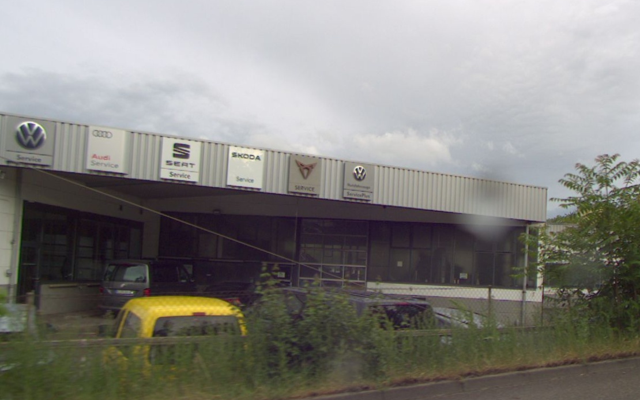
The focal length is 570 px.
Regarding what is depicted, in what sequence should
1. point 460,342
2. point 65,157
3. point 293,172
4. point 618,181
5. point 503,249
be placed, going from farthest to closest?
point 503,249, point 293,172, point 65,157, point 618,181, point 460,342

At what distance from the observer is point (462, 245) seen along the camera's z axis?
23471 mm

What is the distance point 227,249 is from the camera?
25.3m

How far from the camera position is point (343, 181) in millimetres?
19782

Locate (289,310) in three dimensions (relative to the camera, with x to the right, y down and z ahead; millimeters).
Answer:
(-365, 1299, 6923)

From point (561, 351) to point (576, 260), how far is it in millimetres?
2577

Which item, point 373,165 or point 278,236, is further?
point 278,236

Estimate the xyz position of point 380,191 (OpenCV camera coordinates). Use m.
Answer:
(2.19, -0.30, 20.45)

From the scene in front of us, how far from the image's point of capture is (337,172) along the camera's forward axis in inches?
785

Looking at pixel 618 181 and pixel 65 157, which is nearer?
pixel 618 181

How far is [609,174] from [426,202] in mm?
11906

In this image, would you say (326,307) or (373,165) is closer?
(326,307)

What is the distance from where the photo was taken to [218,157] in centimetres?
1845

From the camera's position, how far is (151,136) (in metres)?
17.8

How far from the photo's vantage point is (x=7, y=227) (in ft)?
57.9

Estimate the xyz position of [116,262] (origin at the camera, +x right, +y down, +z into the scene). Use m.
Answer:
(-6.84, 2.05, 19.72)

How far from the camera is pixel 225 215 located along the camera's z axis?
25251 millimetres

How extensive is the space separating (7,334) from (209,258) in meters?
21.3

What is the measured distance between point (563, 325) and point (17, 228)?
16.3m

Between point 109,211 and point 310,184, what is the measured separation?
907cm

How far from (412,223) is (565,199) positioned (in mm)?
14376

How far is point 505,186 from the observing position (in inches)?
880

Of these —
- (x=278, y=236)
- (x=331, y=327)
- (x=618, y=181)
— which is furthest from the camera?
(x=278, y=236)
